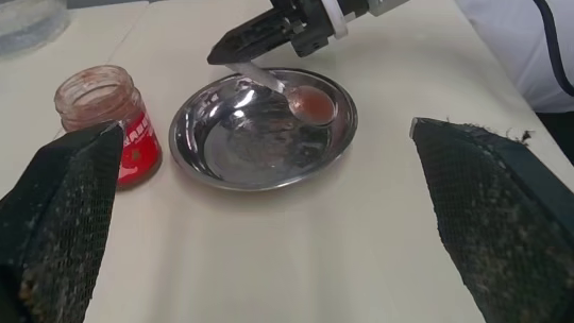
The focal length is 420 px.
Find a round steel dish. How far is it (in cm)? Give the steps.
Location: (237, 138)
Edge pixels: (170, 145), (356, 115)
Span in pixels = √((356 − 170)² + (145 − 115)²) = 188 px
True span ≈ 13.6 cm
Depth = focal length × true span / span in pixels = 420 × 13.6 / 188 = 30.4 cm
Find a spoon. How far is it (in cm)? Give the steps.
Location: (310, 104)
Edge pixels: (228, 64), (334, 116)
Span in pixels = √((334 − 228)² + (116 − 64)²) = 118 px
True span ≈ 9.9 cm
Depth = focal length × true span / span in pixels = 420 × 9.9 / 118 = 35.2 cm
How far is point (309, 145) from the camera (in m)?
0.31
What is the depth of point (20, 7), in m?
0.63
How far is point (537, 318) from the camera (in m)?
0.06
